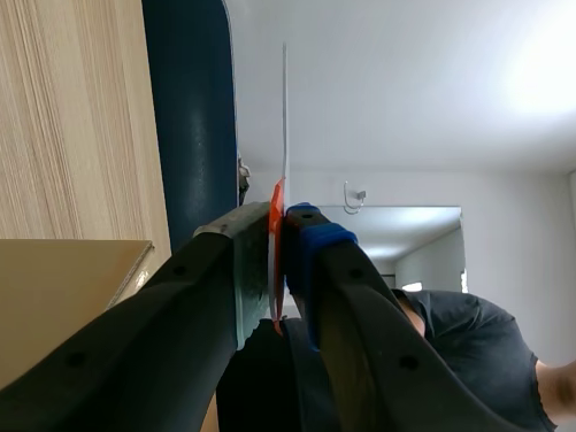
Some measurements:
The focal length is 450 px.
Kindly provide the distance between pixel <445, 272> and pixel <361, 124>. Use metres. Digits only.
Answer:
1.25
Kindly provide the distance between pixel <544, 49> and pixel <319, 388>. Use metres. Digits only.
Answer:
1.38
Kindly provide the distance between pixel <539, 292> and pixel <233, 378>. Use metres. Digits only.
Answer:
2.09
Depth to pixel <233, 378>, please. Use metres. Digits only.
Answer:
1.22
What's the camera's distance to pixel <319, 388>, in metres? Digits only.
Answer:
1.16
